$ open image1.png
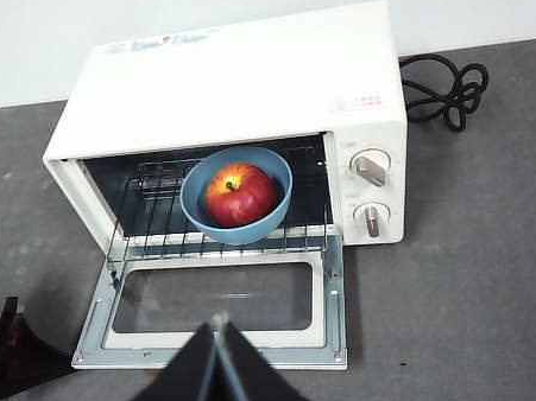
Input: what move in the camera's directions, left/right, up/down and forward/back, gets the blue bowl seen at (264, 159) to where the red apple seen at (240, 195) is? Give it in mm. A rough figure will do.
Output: Left: 25 millimetres; down: 38 millimetres; back: 18 millimetres
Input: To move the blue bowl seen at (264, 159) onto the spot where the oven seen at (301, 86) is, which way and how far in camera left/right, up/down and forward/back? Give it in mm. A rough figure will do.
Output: Right: 34 millimetres; up: 68 millimetres; back: 27 millimetres
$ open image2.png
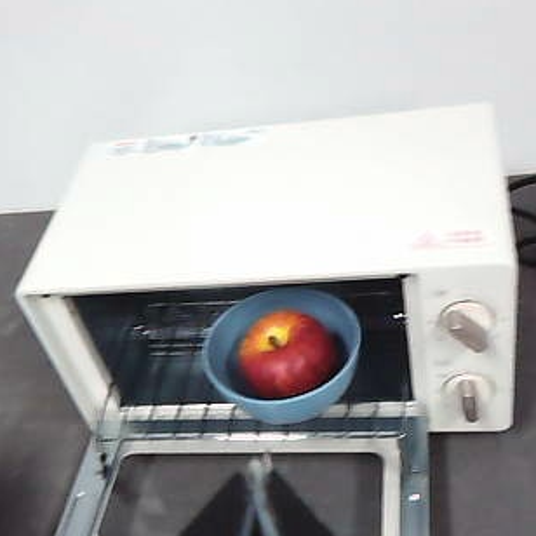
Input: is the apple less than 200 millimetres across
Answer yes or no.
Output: Yes
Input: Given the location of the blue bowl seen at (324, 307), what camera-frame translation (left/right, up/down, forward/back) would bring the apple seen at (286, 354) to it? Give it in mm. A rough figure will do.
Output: Right: 29 millimetres; up: 35 millimetres; forward: 19 millimetres
